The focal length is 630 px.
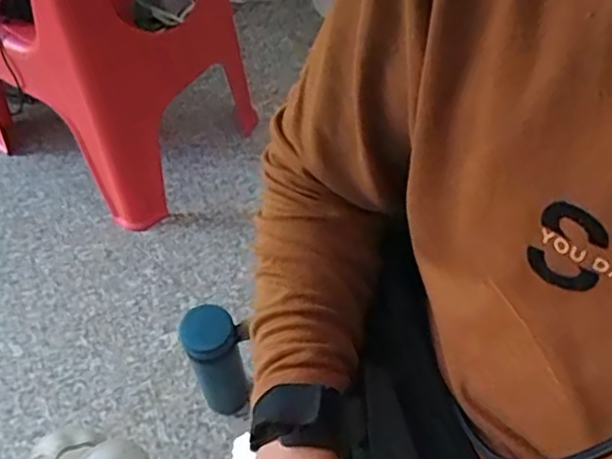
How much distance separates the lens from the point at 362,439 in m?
0.35

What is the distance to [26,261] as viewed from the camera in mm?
1048

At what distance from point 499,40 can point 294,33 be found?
1.18 m

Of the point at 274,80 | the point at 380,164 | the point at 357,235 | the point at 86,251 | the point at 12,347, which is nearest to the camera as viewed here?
the point at 380,164

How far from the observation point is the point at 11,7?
93.2 centimetres

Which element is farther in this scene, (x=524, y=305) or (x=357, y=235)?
(x=357, y=235)

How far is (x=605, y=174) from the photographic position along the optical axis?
226 millimetres

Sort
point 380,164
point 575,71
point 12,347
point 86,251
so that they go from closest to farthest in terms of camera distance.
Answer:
1. point 575,71
2. point 380,164
3. point 12,347
4. point 86,251

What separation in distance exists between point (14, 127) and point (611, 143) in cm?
122.6

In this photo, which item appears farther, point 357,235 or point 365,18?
point 357,235

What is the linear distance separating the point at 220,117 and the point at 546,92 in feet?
3.43

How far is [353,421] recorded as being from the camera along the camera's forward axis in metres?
0.35

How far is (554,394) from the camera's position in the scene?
290 millimetres

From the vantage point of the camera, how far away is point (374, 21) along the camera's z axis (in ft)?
0.90

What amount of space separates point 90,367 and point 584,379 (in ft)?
2.65

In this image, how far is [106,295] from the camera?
1003mm

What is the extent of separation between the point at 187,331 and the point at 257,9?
0.89 m

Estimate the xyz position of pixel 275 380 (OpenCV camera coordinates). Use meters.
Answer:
(-0.016, 0.082, 0.343)

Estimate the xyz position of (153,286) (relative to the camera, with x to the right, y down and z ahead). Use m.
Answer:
(-0.245, 0.092, 1.012)

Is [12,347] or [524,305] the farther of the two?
[12,347]

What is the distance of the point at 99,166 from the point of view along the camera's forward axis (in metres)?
1.09

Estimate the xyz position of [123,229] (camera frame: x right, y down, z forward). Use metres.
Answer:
(-0.315, 0.001, 1.086)

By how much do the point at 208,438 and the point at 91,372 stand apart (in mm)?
206
